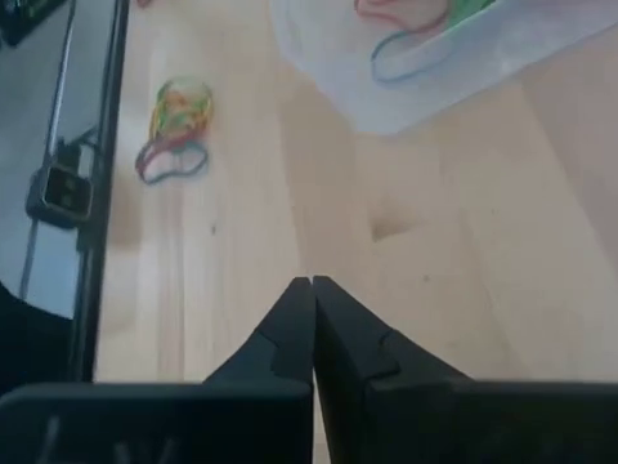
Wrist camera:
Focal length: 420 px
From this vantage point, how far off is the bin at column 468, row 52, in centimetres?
Its depth is about 24.3 cm.
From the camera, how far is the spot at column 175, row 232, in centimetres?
31.2 cm, roughly.
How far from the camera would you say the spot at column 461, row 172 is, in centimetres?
22.4 cm or so.
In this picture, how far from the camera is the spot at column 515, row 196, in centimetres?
Maybe 20.7 cm.
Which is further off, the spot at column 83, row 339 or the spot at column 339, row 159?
Probably the spot at column 83, row 339.
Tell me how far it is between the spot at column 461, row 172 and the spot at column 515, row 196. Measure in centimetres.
They're about 2.9 cm apart.
